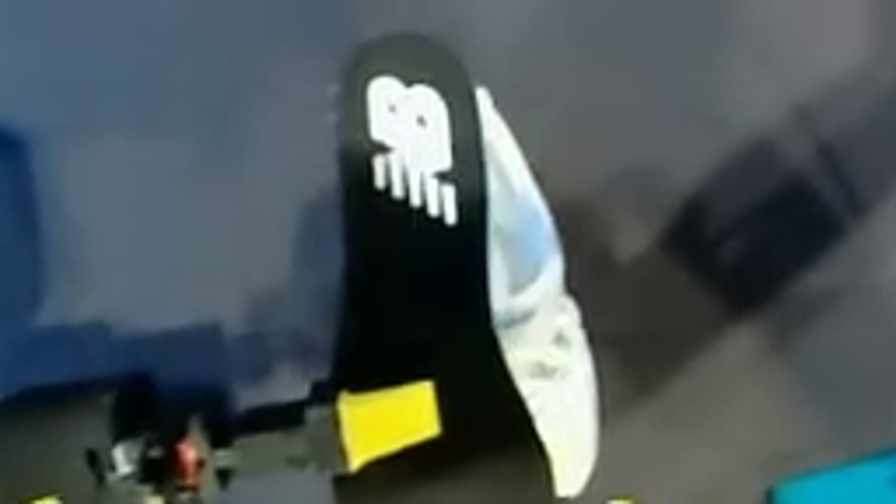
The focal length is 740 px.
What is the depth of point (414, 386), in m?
0.275
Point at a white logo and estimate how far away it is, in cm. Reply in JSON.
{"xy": [411, 131], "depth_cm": 28.4}
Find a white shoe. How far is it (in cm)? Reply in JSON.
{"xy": [537, 320], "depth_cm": 36.7}
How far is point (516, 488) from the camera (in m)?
0.276
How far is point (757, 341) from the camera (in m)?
0.475
